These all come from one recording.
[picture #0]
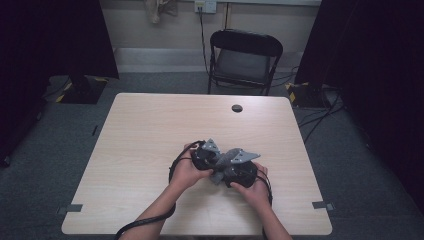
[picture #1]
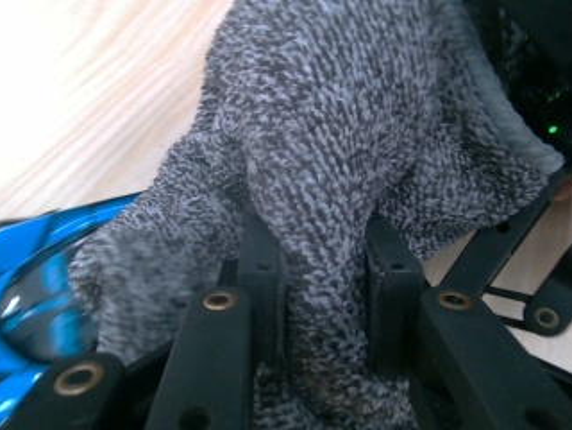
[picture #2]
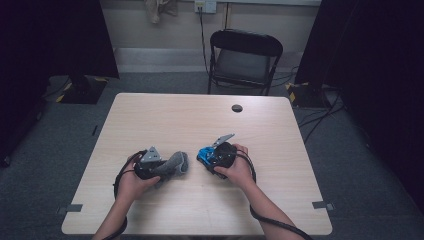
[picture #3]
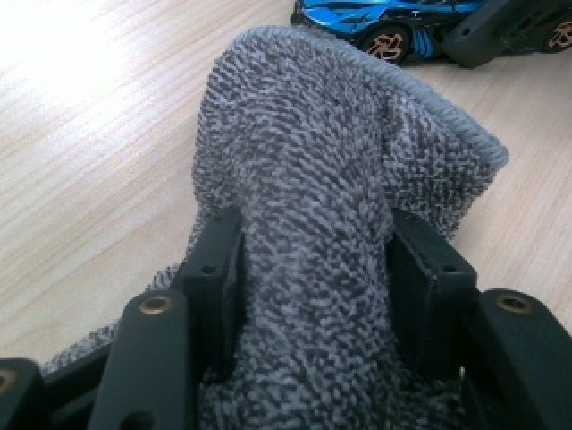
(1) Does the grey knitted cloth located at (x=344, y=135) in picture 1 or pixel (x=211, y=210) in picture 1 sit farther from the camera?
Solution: Pixel (x=211, y=210) in picture 1
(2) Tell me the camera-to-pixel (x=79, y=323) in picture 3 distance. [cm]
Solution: 11.1cm
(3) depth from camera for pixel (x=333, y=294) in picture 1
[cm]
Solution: 7.7cm
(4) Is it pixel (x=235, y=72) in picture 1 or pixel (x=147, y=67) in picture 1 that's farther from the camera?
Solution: Pixel (x=147, y=67) in picture 1
